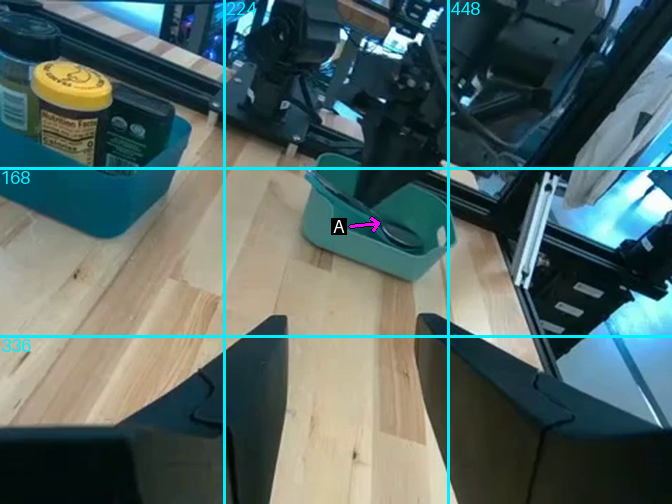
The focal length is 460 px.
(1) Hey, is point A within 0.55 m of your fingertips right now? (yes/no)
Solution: yes
